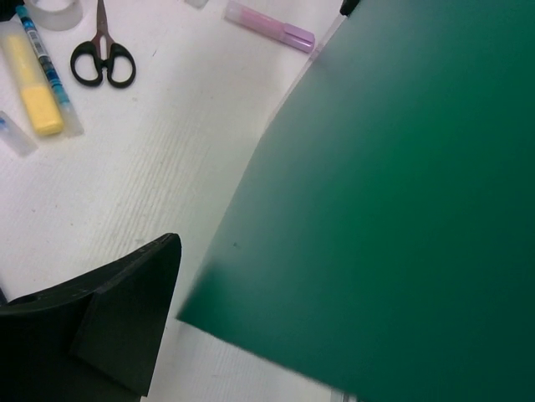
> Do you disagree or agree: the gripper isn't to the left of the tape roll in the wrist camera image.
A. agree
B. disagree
A
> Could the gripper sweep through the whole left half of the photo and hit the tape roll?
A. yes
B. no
A
